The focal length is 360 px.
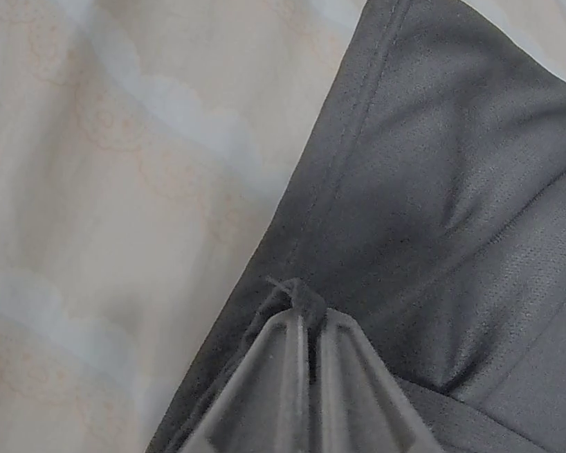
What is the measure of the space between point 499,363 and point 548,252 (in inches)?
2.14

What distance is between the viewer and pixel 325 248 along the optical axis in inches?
4.57

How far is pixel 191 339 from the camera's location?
0.11m

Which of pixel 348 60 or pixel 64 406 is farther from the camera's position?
pixel 348 60

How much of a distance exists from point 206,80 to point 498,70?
131 mm

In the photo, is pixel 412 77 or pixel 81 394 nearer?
pixel 81 394

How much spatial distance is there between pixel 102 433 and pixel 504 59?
8.44 inches

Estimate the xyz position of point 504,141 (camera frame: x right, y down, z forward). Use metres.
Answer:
(0.097, -0.033, 0.137)

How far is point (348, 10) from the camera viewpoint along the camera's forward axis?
13.1 cm

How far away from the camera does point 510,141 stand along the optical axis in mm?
138

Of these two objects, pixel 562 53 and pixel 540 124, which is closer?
pixel 540 124

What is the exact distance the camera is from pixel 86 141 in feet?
0.35

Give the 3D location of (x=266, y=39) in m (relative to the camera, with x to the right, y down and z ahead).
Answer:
(-0.007, -0.069, 0.122)

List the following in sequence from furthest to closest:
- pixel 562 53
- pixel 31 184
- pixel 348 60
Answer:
1. pixel 562 53
2. pixel 348 60
3. pixel 31 184

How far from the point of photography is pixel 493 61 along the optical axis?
13.6 centimetres

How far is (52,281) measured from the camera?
0.334 feet

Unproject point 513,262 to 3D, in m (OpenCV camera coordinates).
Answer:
(0.092, 0.019, 0.132)

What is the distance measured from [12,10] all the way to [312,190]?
5.17 inches

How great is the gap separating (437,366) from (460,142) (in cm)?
8.5

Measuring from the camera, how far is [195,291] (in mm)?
112

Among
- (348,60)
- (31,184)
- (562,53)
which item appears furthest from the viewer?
(562,53)

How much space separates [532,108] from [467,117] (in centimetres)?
4.6

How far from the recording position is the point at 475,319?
12.4 cm
